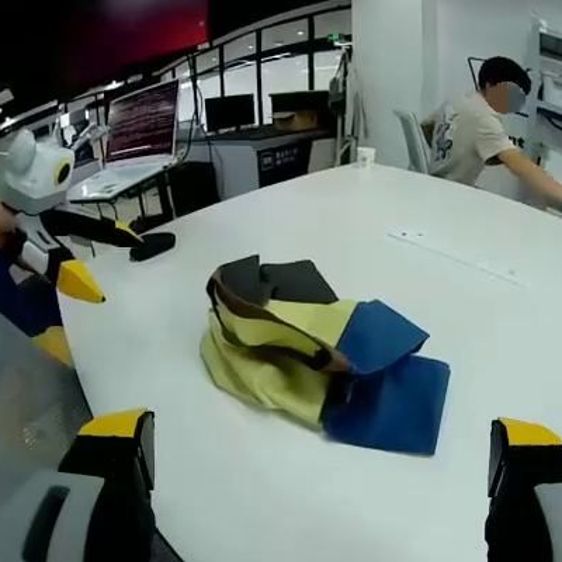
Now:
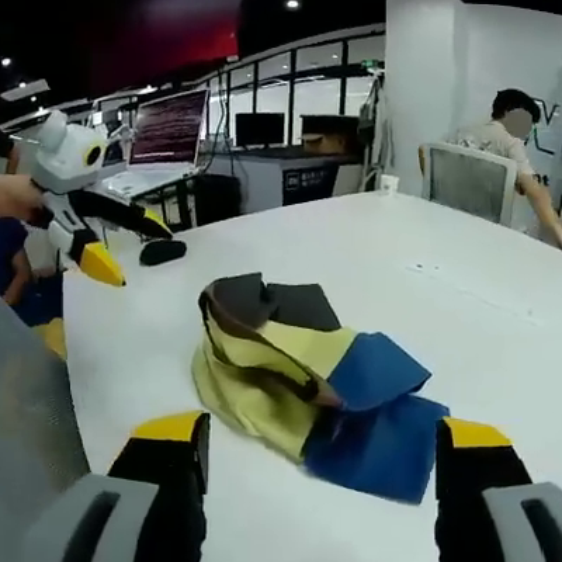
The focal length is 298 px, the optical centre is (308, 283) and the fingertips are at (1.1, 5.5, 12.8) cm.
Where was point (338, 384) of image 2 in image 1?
[346, 351]
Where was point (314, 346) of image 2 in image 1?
[317, 318]
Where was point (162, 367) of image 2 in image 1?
[170, 357]
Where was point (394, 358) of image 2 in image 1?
[393, 323]
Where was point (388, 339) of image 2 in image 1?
[385, 305]
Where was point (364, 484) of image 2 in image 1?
[379, 442]
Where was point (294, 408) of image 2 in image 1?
[306, 378]
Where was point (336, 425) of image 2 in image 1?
[348, 389]
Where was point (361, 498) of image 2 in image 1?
[379, 455]
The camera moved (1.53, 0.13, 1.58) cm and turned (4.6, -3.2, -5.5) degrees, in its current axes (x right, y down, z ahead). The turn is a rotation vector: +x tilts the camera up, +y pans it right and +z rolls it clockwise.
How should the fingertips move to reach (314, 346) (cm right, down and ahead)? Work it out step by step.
In image 1: (317, 318)
Lens distortion: small
Corrected for the turn = (317, 318) rotated by (-4.6, 3.2, 5.5) degrees = (329, 344)
Parallax in x = 329 - 314 = 15 px
Pixels from centre = 329 - 308 = 21 px
Depth = (focal length × move right - pixels from centre × move ahead) / parallax = (298 × 1.53 - 21 × 1.58) / 15 = (455.94 - 33.18) / 15 = 422.76 / 15 = 28.2 cm
Right of the camera = (x - centre x) × depth / focal length = (314 - 308) × 28.2 / 298 = 0.6 cm
Down from the camera = (y - centre y) × depth / focal length = (346 - 283) × 28.2 / 298 = 6.0 cm
From the fingertips = (right, down, depth) - fingertips = (0.6, 6.0, 28.2) - (1.1, 5.5, 12.8) = (-0.5, 0.5, 15.4) cm
Is that point where the fingertips would close? no
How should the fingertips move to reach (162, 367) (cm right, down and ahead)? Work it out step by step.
In image 1: (170, 357)
Lens distortion: too large to triangulate
Estimated depth ≈ 30.4 cm
Right of the camera ≈ -16.8 cm
Down from the camera ≈ 9.6 cm
From the fingertips = (right, down, depth) - fingertips = (-16.8, 9.6, 30.4) - (1.1, 5.5, 12.8) = (-17.9, 4.1, 17.6) cm
Is that point where the fingertips would close? no
